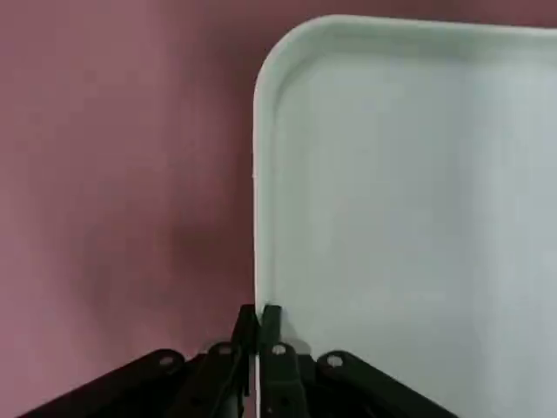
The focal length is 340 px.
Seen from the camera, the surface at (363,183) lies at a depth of 153 millimeters.
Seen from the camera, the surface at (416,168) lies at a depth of 154 millimeters.
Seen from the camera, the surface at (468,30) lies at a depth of 132 millimeters.
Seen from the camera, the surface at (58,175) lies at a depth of 162 millimeters.
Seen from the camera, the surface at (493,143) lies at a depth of 155 millimeters.
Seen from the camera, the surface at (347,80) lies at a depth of 146 millimeters.
